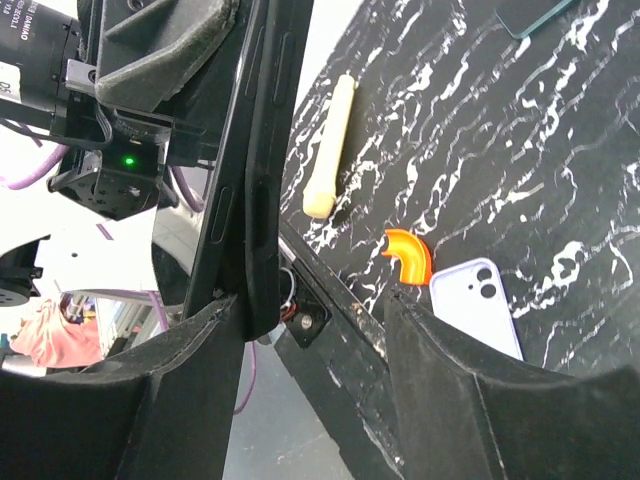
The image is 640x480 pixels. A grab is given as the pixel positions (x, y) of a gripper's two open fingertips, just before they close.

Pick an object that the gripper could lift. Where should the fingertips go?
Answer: [[397, 294], [434, 230]]

